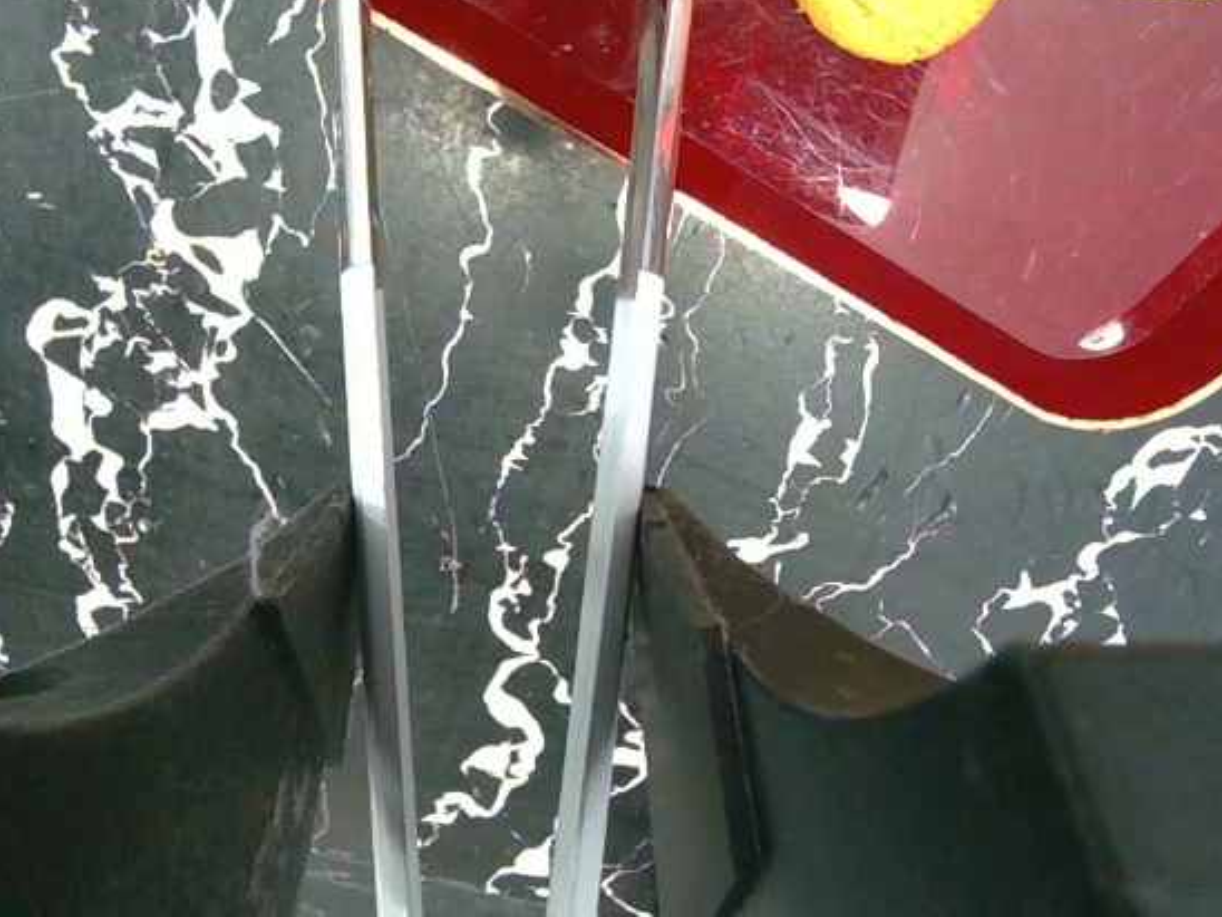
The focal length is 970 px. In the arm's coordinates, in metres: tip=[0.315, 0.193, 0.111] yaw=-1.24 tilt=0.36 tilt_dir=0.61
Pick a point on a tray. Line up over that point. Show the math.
Tray: at (1087, 192)
Where the gripper would land: (551, 262)
Error right in the image: about 0.118 m
Error up in the image: about 0.022 m
Image right, in the arm's axes = (cos(yaw), sin(yaw)) = (cos(-1.24), sin(-1.24)) = (0.325, -0.946)
Image up, in the arm's axes = (-sin(yaw), cos(yaw)) = (0.946, 0.325)
Move = error right * image right + error up * image up = 0.118 * (0.325, -0.946) + 0.022 * (0.946, 0.325) = (0.059, -0.104) m
Target = tip + move = (0.315, 0.193) + (0.059, -0.104) = (0.374, 0.089) m
Length of the move = sqrt(0.059^2 + (-0.104)^2) = 0.120 m
Lined up to begin with (within 0.02 m)? 0.120 >= 0.02, so no
